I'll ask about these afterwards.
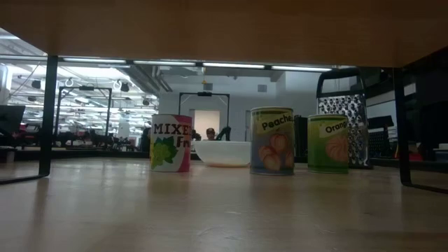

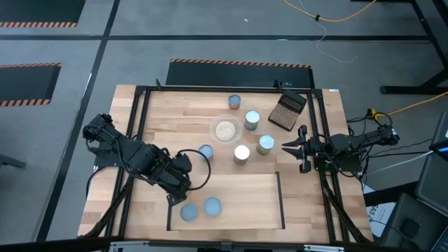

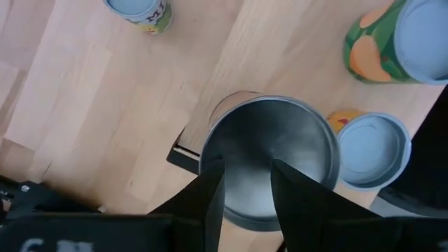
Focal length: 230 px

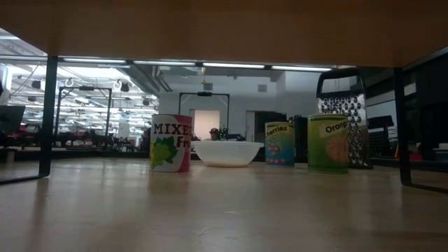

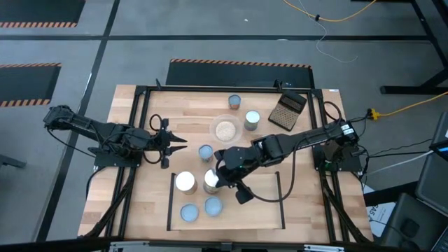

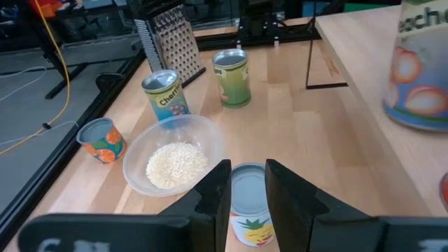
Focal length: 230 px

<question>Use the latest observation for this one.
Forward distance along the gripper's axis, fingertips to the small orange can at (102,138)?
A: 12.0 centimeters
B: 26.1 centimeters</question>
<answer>B: 26.1 centimeters</answer>
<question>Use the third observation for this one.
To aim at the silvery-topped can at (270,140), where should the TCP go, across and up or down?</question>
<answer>1.3 centimeters right, 0.8 centimeters up</answer>
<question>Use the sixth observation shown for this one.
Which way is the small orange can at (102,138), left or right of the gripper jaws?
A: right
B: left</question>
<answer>B: left</answer>
